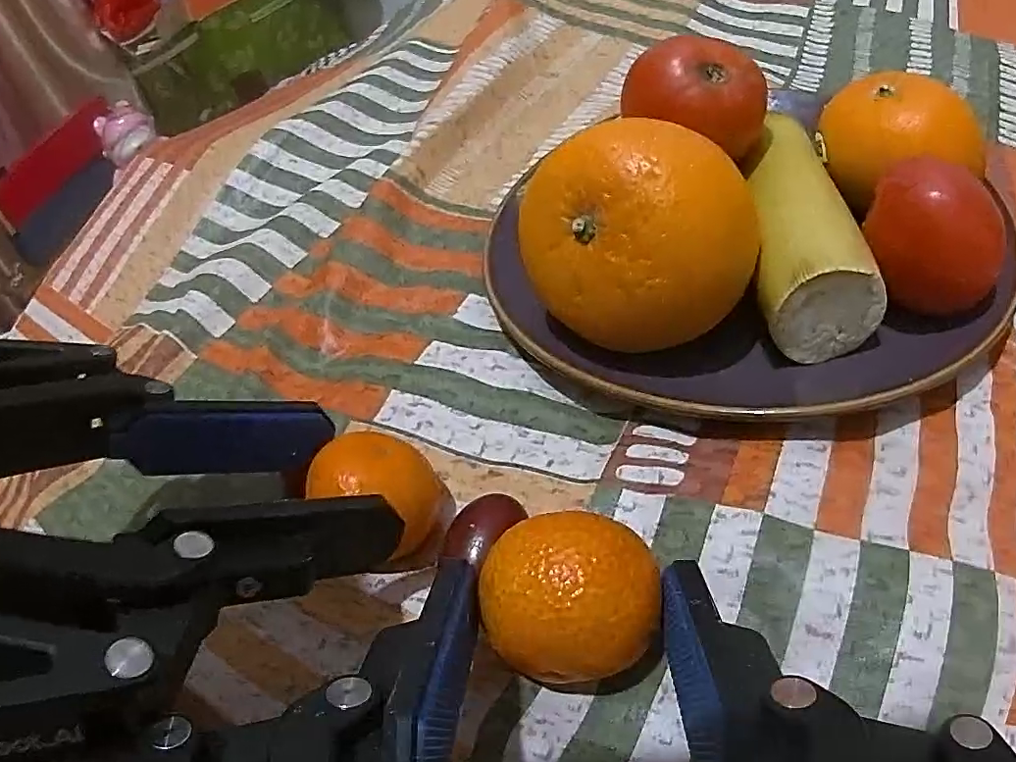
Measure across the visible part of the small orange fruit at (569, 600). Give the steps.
True span ≈ 3.3 cm
Endpoints: (563, 511), (576, 683)
Span in pixels = √((576 - 563)² + (683 - 511)²) = 172 px
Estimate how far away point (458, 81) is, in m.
0.280
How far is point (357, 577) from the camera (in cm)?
14.4
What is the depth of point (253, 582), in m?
0.096
